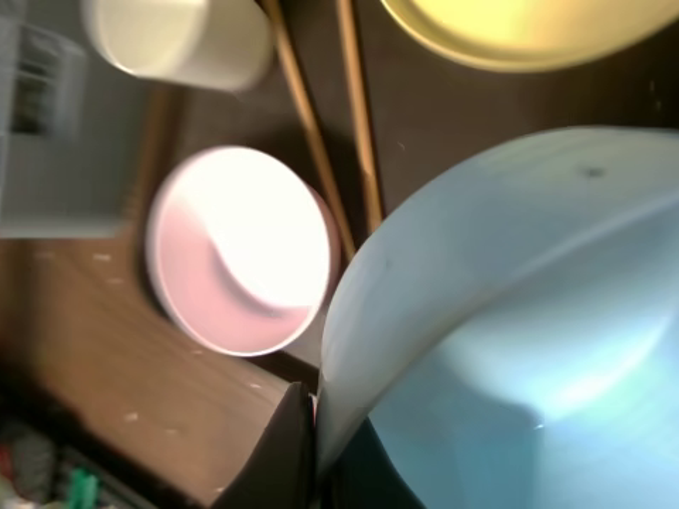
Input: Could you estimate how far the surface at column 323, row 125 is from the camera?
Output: about 0.282 m
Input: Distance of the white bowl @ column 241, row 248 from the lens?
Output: about 0.308 m
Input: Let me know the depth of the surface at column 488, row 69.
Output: about 0.246 m
